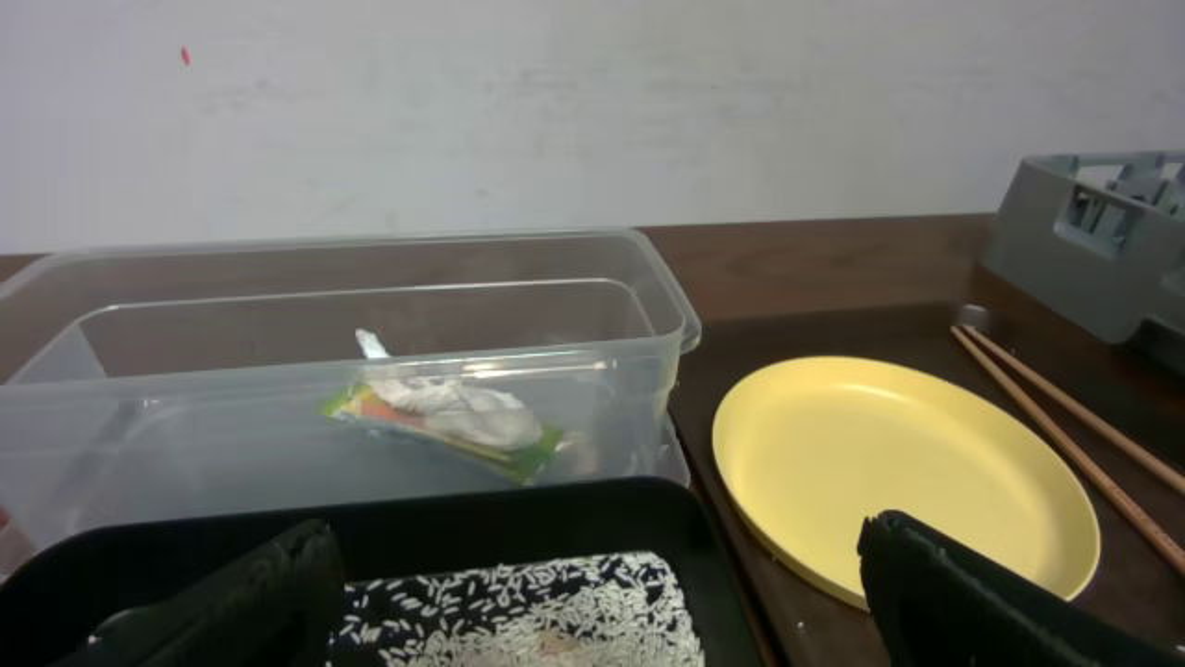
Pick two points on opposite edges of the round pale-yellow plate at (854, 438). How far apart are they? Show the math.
Physical size ≈ 17.6 cm
Edges: (729, 489), (1071, 470)
Size in pixels = √((1071 − 729)² + (489 − 470)²) = 343 px
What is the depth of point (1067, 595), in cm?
25.3
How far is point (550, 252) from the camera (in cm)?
35.7
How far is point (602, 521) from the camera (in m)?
0.273
